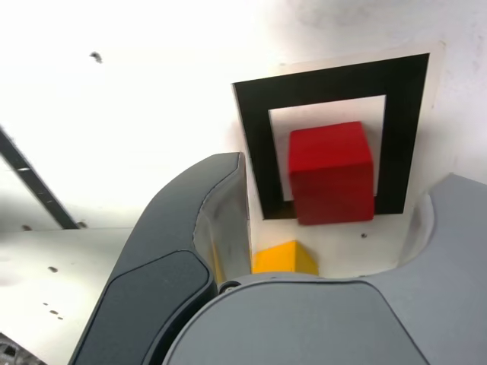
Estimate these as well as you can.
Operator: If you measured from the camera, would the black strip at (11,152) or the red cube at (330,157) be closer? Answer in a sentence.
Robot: The red cube is nearer the lens.
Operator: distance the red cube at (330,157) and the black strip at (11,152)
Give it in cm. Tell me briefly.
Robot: Around 23.0 cm.
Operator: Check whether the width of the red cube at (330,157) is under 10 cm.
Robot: Yep
